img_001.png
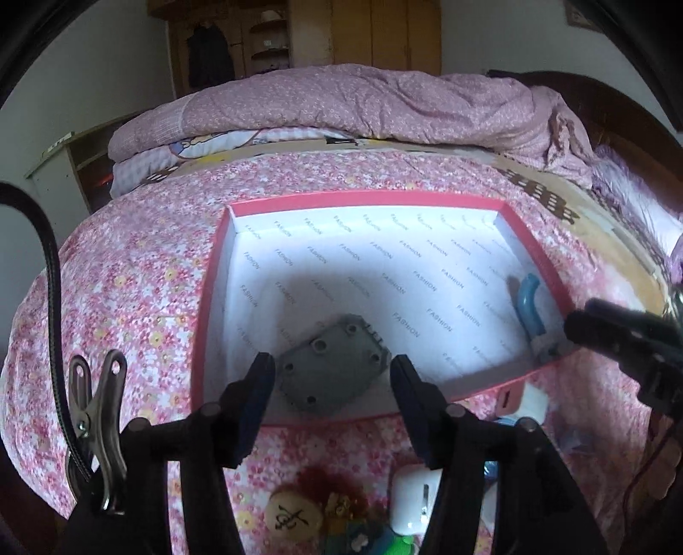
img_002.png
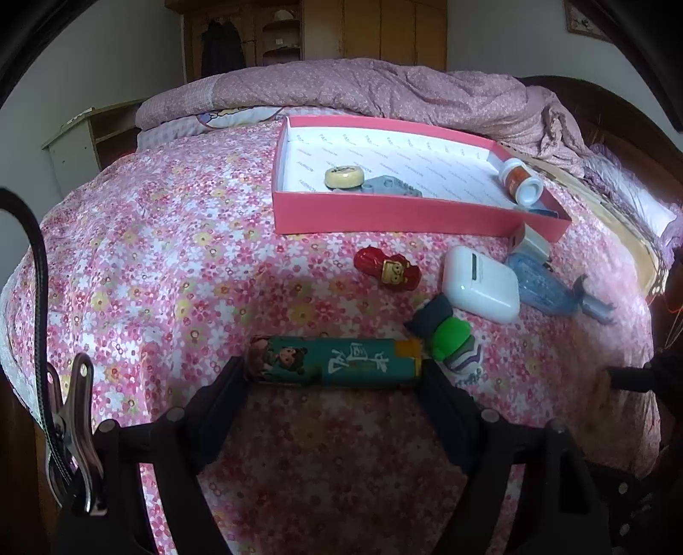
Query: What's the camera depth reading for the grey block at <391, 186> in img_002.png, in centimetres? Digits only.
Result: 19.9
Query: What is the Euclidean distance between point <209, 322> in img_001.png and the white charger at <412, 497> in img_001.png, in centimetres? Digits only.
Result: 15.4
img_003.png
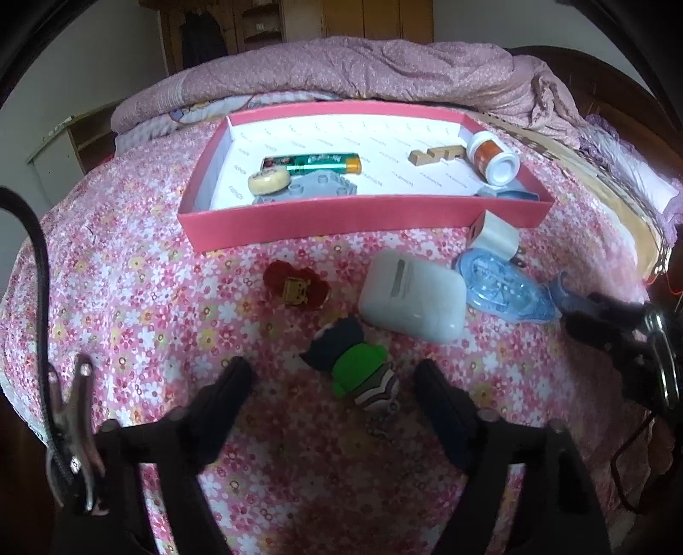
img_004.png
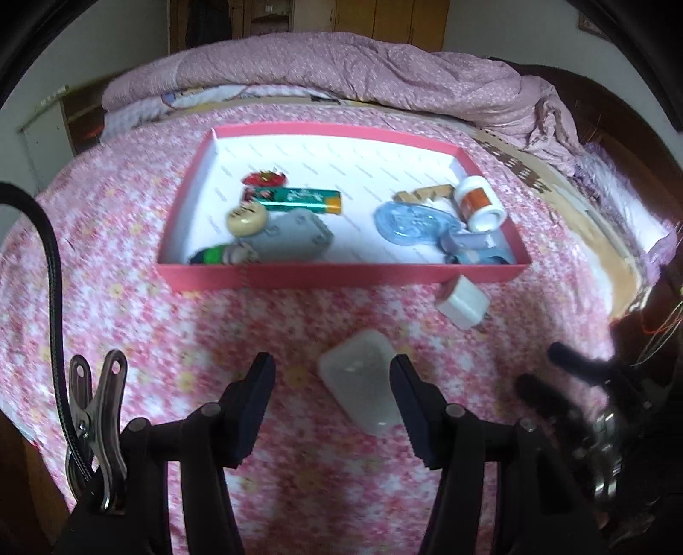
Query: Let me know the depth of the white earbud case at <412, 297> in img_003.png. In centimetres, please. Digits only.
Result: 11.6
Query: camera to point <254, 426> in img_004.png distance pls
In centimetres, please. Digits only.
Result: 8.1
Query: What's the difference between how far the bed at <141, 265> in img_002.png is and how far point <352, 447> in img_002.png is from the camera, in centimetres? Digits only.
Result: 5.3
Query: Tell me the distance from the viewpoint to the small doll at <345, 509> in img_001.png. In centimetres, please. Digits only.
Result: 9.9
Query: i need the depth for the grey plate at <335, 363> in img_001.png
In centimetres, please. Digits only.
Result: 15.2
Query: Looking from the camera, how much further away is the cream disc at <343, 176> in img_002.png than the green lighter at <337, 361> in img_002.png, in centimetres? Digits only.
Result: 7.7
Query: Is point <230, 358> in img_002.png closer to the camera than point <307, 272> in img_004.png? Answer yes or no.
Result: yes
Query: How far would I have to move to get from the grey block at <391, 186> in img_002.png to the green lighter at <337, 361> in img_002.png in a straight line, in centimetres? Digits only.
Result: 15.6
